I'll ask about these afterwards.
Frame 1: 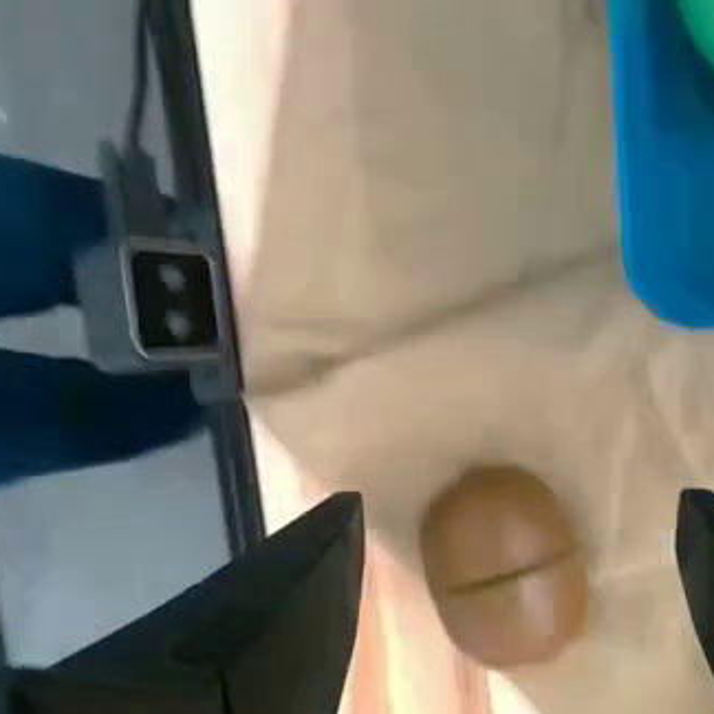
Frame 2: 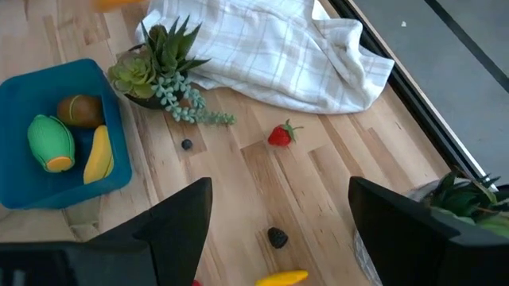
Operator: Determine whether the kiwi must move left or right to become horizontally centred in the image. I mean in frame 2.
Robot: right
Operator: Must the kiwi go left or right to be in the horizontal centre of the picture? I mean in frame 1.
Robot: left
